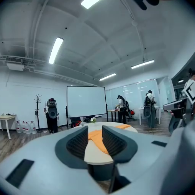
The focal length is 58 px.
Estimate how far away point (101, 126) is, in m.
0.967
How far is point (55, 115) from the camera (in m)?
1.751
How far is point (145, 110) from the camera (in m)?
1.841
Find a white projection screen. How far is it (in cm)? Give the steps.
Position in the image: (86, 101)
Endpoints: (66, 102), (106, 102)
Apparent size = 106 - 66 = 40 px
True size ≈ 117.9 cm
Depth = focal length × true size / apparent size = 58 × 117.9 / 40 = 171.0 cm
